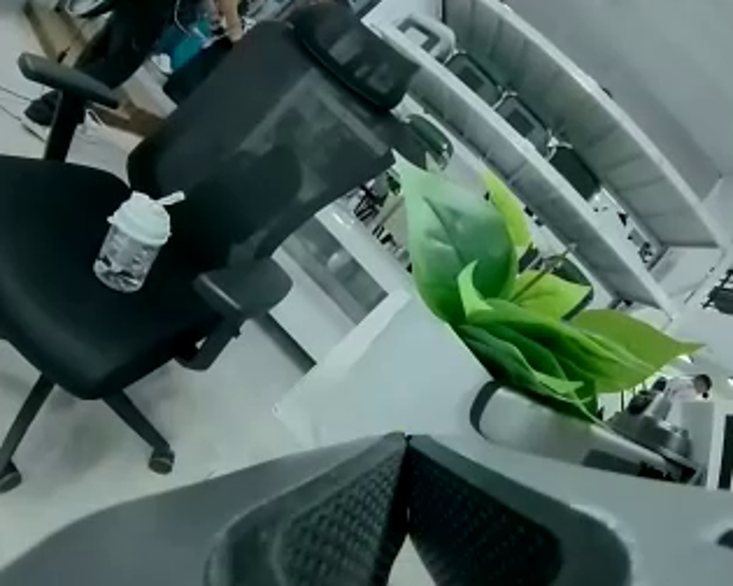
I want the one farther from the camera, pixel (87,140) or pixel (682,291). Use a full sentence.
Between pixel (87,140) and pixel (682,291), the more distant from the lens is pixel (87,140).
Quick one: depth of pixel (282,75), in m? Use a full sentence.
The camera's distance to pixel (282,75) comes out to 0.78 m.
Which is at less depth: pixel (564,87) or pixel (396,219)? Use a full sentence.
For pixel (564,87) versus pixel (396,219), closer to the camera is pixel (564,87).
